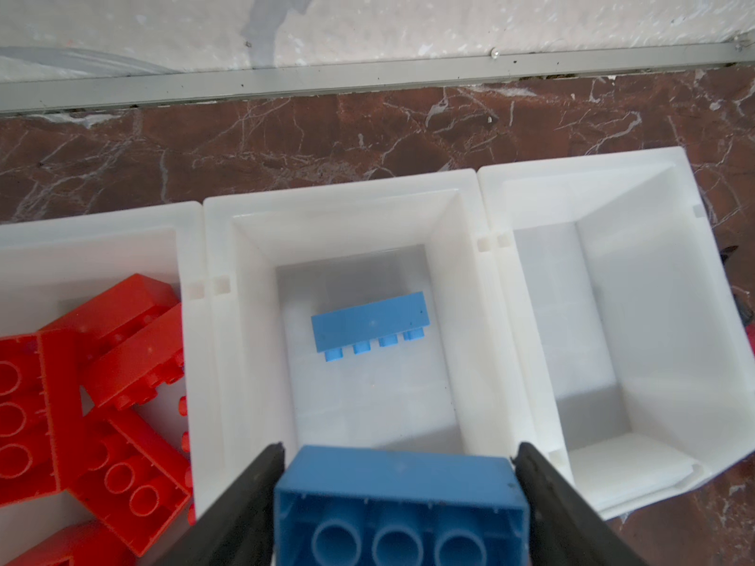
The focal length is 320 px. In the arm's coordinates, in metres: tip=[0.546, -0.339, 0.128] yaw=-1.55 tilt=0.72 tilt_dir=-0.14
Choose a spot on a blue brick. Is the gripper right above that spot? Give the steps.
Blue brick: pixel (399, 505)
Where the gripper would land: (396, 465)
Offset right in the picture ≈ -0.003 m
Offset up in the picture ≈ -0.003 m
Picture right, in the arm's axes = (cos(yaw), sin(yaw)) = (cos(-1.55), sin(-1.55)) = (0.021, -1.000)
Picture up, in the arm's axes = (-sin(yaw), cos(yaw)) = (1.000, 0.021)
Move = offset right * picture right + offset up * picture up = -0.003 * (0.021, -1.000) + (-0.003) * (1.000, 0.021) = (-0.003, 0.003) m
Goal = tip + move = (0.546, -0.339) + (-0.003, 0.003) = (0.543, -0.336) m
Distance to move = sqrt((-0.003)^2 + 0.003^2) = 0.004 m
Lined up (within 0.02 m)? 0.004 < 0.02, so yes
